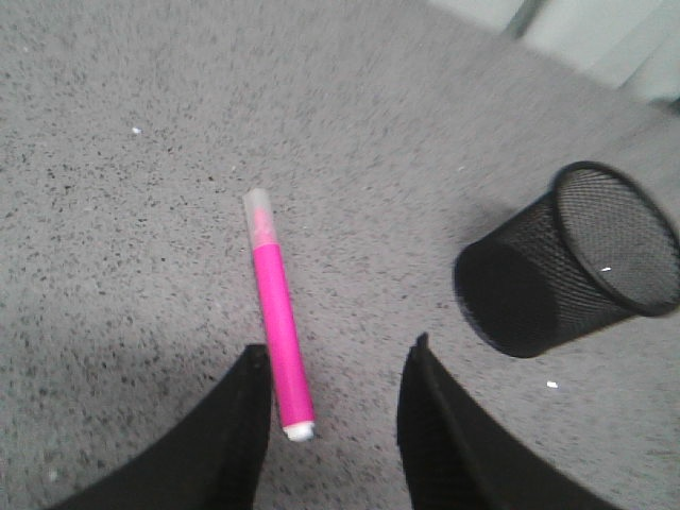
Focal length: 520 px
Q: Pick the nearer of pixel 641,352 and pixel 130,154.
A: Pixel 130,154
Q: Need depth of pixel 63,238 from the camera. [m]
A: 0.254 meters
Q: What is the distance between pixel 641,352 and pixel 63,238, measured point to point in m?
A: 0.378 meters
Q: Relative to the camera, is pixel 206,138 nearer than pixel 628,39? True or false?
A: True
